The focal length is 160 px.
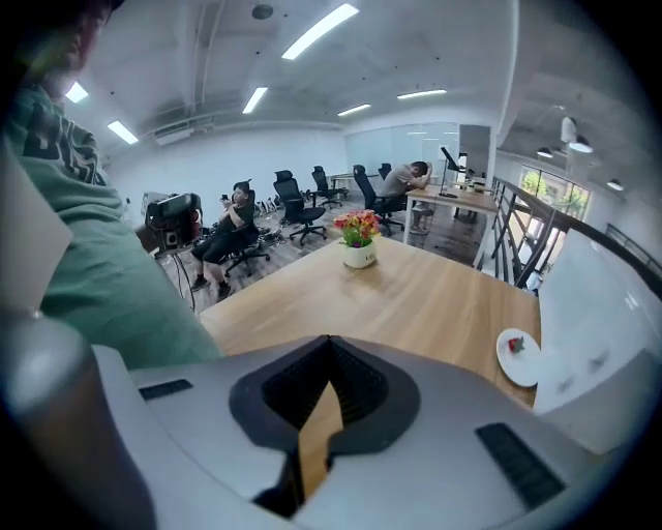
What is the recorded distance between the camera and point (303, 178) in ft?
16.593

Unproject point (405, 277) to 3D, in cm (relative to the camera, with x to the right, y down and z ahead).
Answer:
(23.9, 6.3, 47.2)

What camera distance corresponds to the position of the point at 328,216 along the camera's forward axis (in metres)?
3.551

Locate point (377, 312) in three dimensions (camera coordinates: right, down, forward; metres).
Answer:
(0.116, 0.138, 0.379)

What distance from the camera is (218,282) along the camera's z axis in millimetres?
1528

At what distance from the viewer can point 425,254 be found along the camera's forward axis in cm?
56.9

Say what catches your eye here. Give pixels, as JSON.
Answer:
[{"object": "strawberry", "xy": [516, 345]}, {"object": "box", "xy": [600, 343]}]

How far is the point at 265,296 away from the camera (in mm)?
464

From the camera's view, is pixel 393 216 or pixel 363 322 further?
pixel 393 216

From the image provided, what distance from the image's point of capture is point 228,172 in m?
3.522

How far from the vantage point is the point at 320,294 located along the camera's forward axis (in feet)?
1.490

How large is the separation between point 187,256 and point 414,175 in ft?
13.801

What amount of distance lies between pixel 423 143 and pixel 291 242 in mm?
4828

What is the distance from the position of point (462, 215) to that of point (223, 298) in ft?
15.761

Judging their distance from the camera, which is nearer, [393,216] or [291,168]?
[393,216]

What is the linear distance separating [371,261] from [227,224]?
70.40 inches

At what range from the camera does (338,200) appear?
5.031 metres

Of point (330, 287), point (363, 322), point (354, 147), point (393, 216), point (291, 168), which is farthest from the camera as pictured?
point (354, 147)
